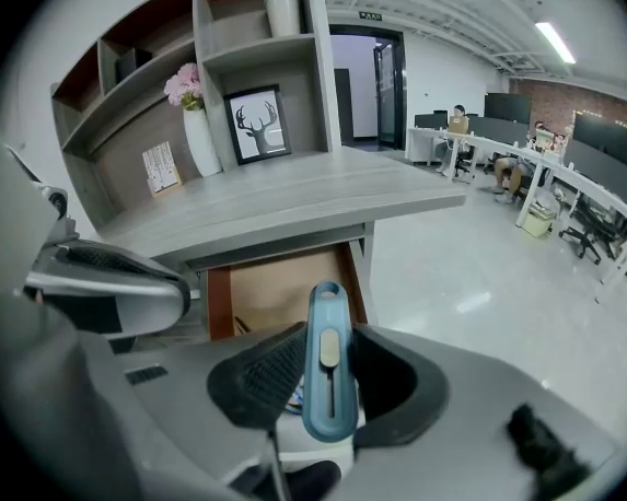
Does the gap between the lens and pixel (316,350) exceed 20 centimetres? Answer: no
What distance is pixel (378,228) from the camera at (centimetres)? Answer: About 130.7 centimetres.
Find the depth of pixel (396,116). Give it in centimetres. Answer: 237.8 centimetres.
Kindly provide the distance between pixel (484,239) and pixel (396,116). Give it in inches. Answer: Estimated: 112.9 inches.
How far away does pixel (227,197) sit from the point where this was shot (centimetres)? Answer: About 18.3 centimetres.
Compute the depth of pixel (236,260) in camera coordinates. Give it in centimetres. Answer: About 17.0 centimetres.
